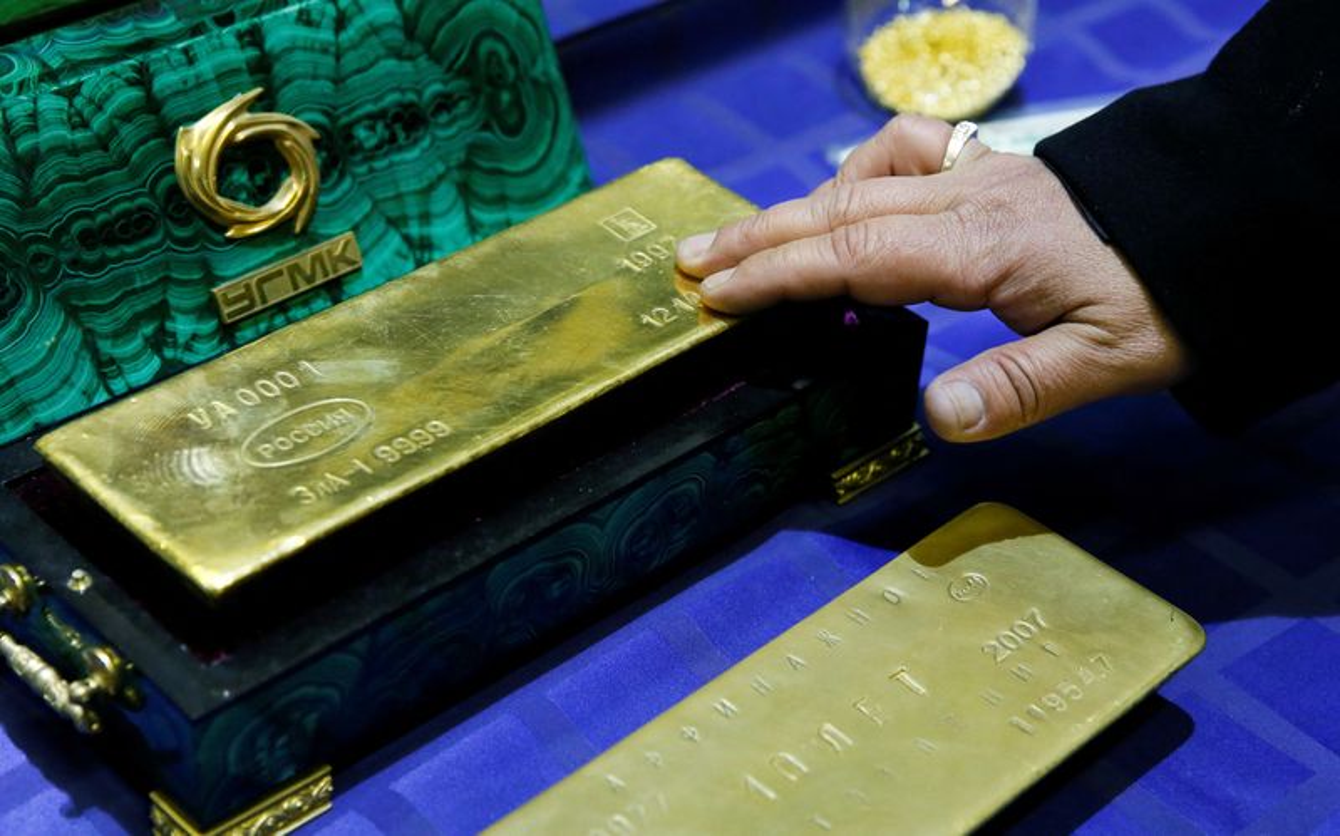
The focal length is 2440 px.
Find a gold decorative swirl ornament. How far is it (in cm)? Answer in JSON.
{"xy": [237, 133], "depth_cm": 83.0}
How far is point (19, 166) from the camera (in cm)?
79.5
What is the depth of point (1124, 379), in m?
0.79
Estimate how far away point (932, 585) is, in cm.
78.6
